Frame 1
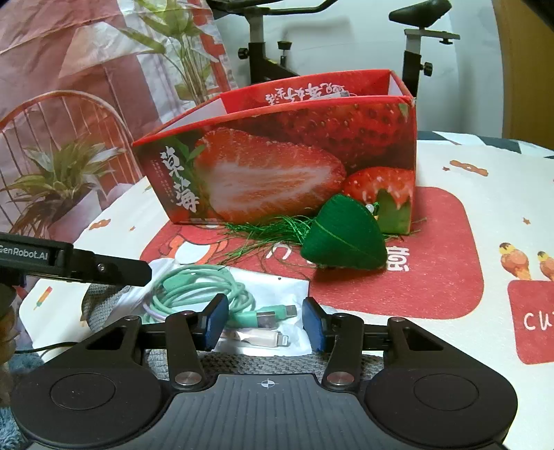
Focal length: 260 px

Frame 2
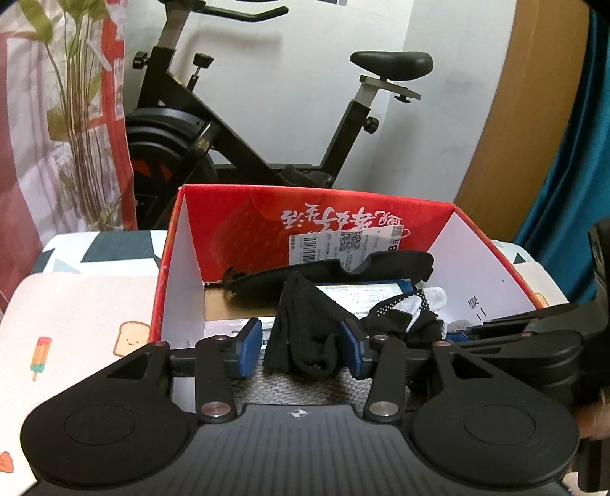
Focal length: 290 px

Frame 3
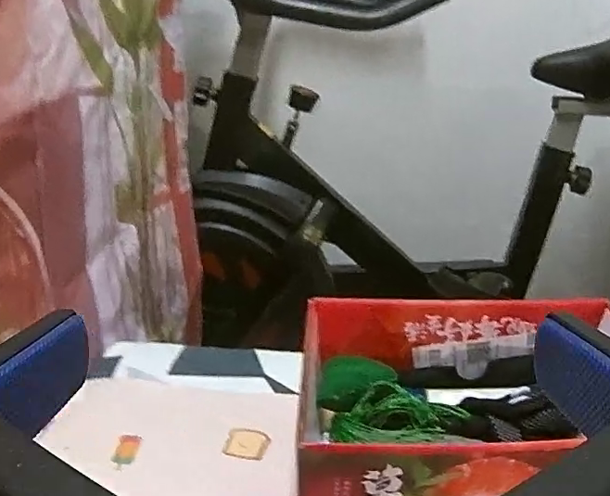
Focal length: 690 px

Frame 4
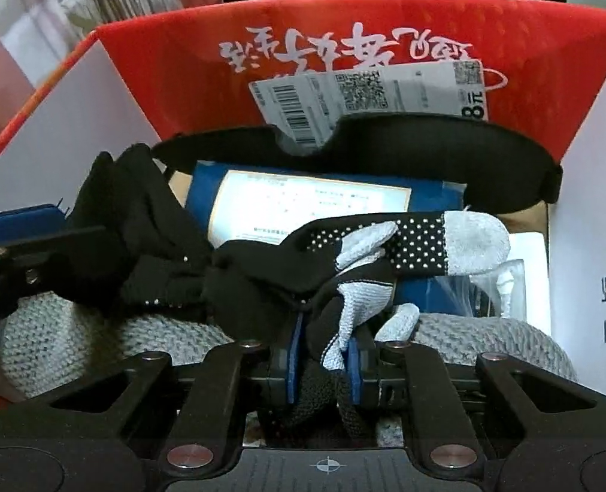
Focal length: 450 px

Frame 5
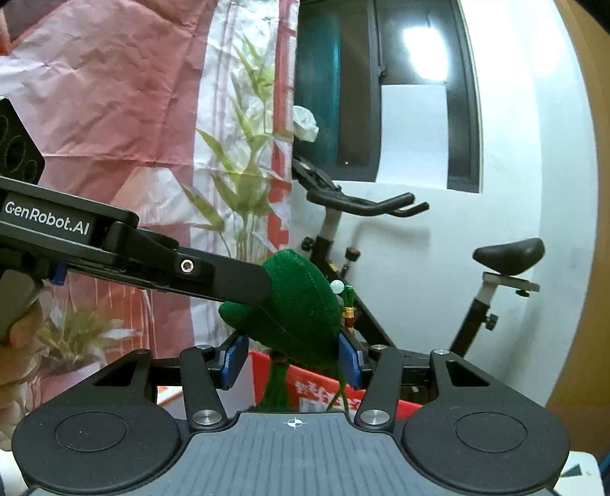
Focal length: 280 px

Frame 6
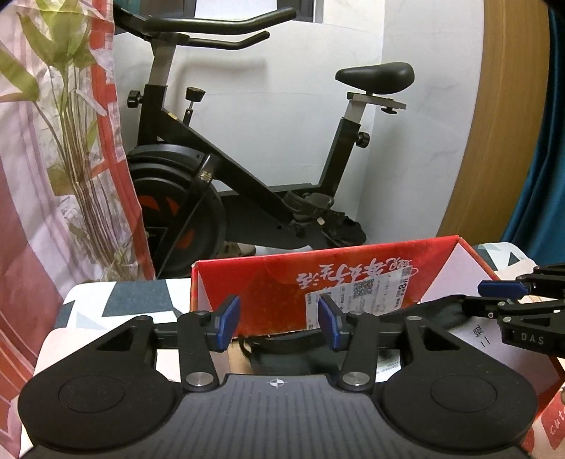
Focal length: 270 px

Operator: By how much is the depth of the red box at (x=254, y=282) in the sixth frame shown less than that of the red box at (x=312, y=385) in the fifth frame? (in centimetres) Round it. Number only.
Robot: 17
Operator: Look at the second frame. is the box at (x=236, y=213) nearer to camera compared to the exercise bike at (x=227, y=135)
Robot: Yes
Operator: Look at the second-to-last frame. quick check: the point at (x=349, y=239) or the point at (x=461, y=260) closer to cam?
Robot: point at (x=461, y=260)
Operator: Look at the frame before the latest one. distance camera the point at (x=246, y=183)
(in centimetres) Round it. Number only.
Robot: 74
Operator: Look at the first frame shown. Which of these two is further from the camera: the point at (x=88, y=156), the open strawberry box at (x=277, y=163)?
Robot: point at (x=88, y=156)
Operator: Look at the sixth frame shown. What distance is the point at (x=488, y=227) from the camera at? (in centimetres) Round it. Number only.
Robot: 67
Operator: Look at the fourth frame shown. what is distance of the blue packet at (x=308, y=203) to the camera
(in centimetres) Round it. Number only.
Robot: 20
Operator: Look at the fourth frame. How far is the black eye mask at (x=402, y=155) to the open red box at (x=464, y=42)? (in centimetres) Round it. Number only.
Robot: 6
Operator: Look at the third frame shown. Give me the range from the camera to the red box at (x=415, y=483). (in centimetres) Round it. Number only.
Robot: 48
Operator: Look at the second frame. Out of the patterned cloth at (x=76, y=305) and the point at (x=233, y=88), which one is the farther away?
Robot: point at (x=233, y=88)
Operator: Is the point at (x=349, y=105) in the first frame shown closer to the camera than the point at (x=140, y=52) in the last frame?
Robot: Yes
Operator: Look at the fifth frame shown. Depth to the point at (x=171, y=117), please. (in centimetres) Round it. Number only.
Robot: 51
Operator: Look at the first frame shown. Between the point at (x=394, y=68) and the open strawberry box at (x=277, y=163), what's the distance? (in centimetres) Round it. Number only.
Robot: 109
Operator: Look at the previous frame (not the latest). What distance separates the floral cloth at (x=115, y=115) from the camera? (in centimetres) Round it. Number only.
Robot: 40
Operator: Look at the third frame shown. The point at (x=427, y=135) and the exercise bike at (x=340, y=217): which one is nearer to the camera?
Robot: exercise bike at (x=340, y=217)
